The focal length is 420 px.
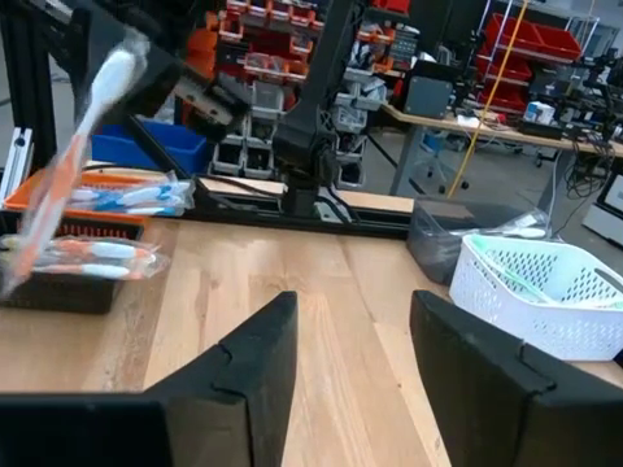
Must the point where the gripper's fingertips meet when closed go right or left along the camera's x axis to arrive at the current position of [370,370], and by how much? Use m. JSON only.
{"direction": "right", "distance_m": 0.048}

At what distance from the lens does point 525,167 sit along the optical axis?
15.466 ft

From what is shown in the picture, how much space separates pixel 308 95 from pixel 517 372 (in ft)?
1.875

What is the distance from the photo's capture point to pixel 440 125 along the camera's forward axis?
2.189 m

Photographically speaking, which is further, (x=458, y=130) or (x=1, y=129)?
(x=1, y=129)

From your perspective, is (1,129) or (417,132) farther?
(1,129)

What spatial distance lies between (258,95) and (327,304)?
1.929 m

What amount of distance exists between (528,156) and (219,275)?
217.33 inches

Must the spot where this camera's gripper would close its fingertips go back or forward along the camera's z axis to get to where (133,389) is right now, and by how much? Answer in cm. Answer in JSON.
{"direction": "forward", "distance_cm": 23.6}

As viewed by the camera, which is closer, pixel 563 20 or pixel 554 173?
pixel 554 173

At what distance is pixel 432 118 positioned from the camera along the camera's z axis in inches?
87.48

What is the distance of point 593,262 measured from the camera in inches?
21.70

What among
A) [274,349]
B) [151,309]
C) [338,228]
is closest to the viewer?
[274,349]

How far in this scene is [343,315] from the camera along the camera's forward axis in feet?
1.592

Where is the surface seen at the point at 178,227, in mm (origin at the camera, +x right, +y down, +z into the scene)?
(-190, -8, 596)

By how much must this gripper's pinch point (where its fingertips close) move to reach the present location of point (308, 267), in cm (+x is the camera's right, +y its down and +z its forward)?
(-1.5, 2.8, 45.7)

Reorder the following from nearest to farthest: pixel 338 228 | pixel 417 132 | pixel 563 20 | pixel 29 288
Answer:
pixel 29 288 → pixel 338 228 → pixel 417 132 → pixel 563 20

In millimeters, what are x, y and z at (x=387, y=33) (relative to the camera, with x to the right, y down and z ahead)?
(381, -1007, 2091)

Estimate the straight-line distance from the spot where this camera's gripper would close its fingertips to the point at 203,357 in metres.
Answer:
0.049

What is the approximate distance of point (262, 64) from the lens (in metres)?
2.209

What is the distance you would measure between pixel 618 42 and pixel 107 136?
534.9 centimetres

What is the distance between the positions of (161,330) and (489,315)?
35.4 centimetres

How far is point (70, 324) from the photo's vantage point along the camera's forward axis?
396 millimetres

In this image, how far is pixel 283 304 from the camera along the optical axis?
0.310ft

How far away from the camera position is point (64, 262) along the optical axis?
0.397 meters

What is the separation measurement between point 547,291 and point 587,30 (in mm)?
5295

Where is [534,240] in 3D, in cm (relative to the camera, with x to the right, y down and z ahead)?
(30.8, 1.0, 57.4)
